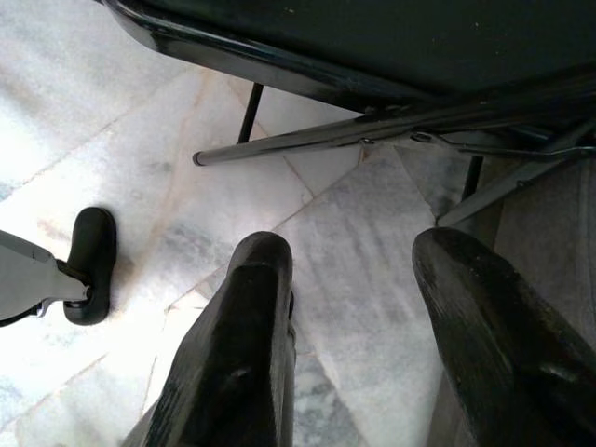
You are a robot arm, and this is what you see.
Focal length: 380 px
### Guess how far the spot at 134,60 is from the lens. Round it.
about 25in

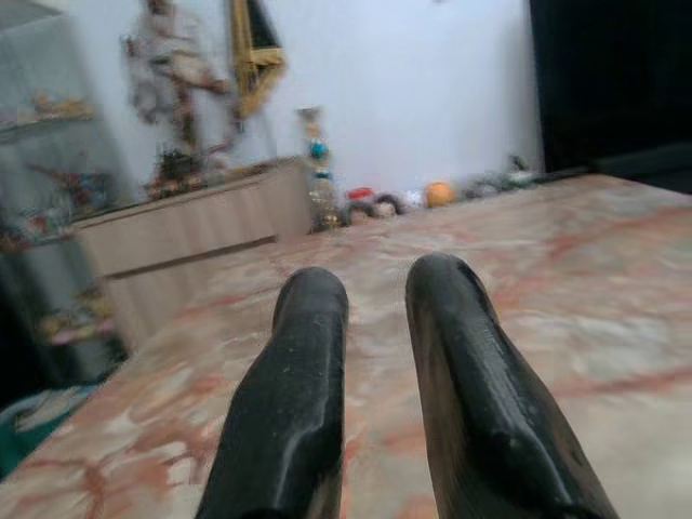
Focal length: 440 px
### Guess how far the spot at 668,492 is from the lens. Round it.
about 9in

